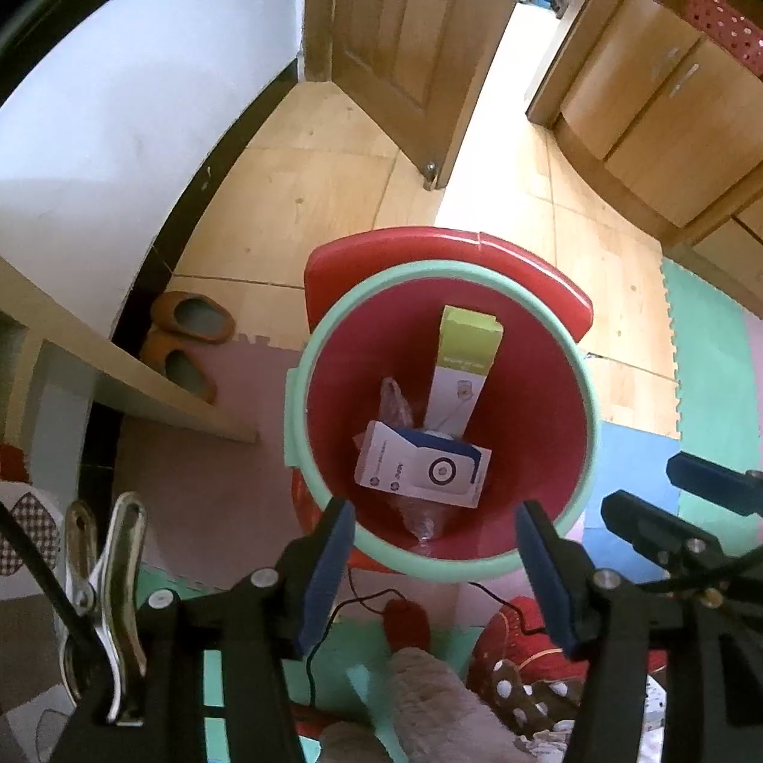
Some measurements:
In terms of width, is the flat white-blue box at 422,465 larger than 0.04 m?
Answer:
yes
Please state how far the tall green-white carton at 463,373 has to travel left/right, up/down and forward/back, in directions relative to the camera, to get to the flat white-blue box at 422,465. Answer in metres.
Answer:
0.041 m to the left; 0.098 m down; 0.058 m forward
